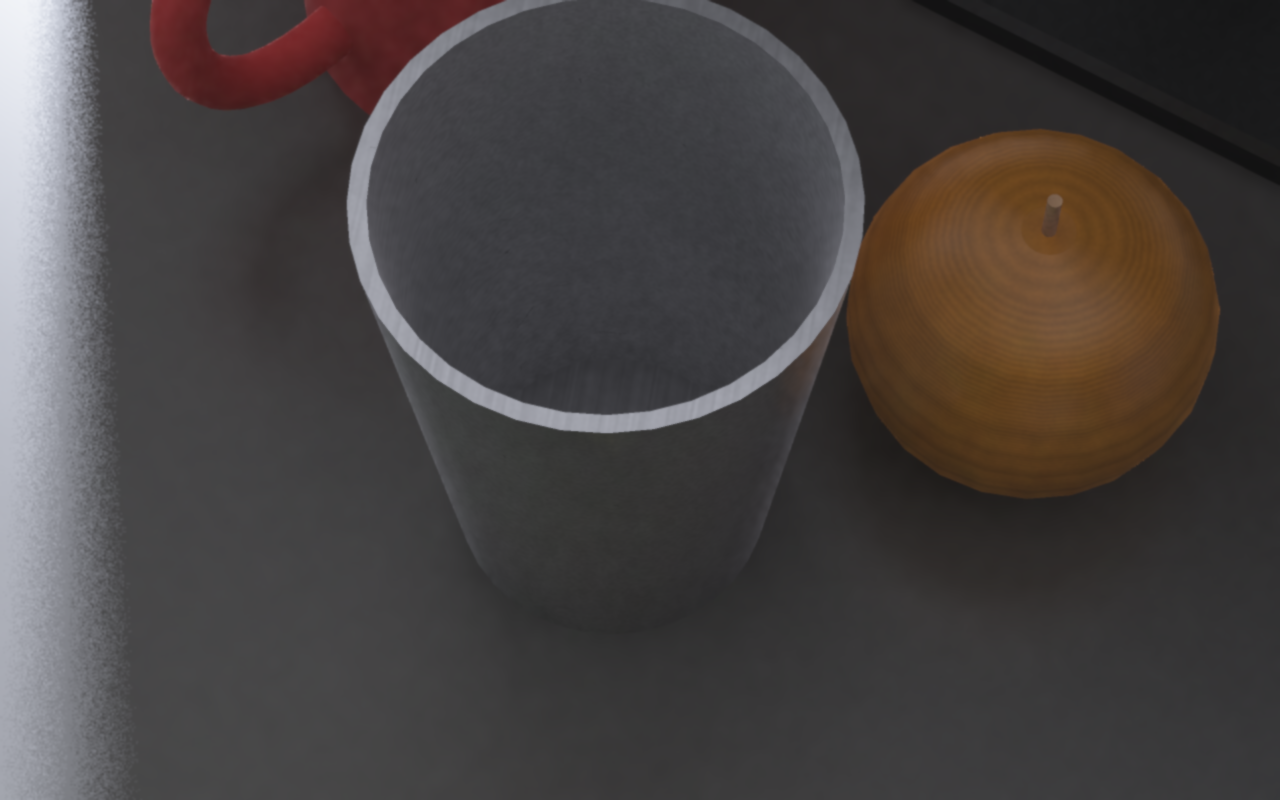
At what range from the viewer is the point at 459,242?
1.955 ft

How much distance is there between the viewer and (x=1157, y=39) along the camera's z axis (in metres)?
0.672

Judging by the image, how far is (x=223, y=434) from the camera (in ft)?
2.120

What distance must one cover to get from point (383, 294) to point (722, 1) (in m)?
0.170

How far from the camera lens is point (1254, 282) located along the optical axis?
660 millimetres

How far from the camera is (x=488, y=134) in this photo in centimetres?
58.1

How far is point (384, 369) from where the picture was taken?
652 millimetres

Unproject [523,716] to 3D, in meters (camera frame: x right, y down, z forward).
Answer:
(-0.020, 0.056, 0.621)

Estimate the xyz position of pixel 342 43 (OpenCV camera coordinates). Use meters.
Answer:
(-0.055, -0.066, 0.655)

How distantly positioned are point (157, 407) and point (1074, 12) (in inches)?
7.43

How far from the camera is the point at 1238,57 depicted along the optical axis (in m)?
0.670

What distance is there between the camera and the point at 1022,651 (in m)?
0.627

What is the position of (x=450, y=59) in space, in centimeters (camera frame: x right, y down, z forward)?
(-3.0, -5.4, 56.0)

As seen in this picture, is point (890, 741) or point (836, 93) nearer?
point (890, 741)

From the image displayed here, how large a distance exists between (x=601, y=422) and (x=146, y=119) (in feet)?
0.594

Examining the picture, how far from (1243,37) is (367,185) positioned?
0.204m

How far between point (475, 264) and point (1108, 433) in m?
0.112

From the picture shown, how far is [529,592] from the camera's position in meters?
0.617

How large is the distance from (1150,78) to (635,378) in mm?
114

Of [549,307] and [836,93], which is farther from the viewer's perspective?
[836,93]
